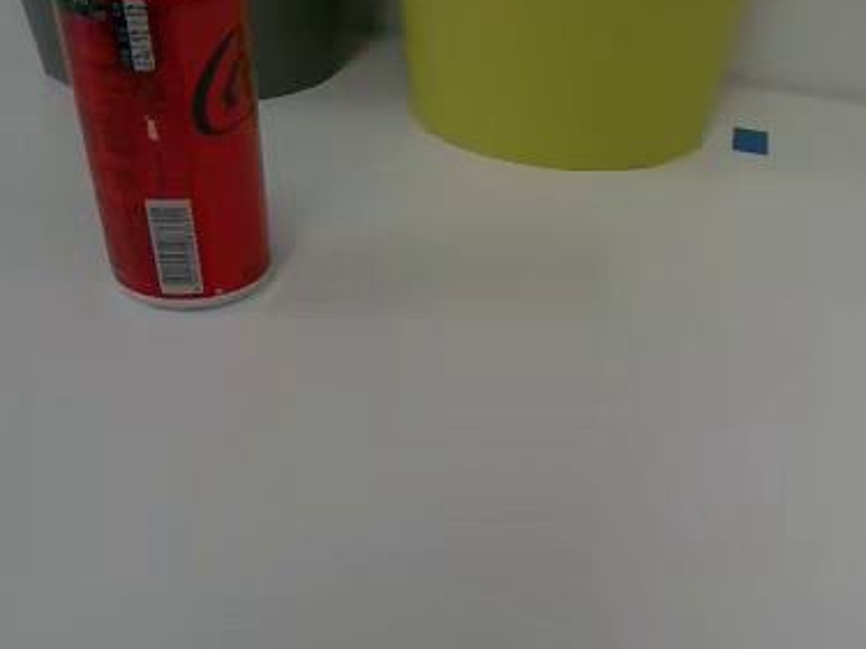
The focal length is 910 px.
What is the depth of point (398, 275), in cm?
33.4
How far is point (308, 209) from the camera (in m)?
0.371
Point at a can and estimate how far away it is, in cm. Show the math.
Pixel: (162, 118)
Opposite edges: (80, 124), (256, 102)
Apparent size = sqrt((256 - 80)^2 + (124 - 102)^2) = 177 px
True size: about 5.0 cm
Depth = focal length * true size / apparent size = 910 * 5.0 / 177 = 25.7 cm
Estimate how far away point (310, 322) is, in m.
0.303
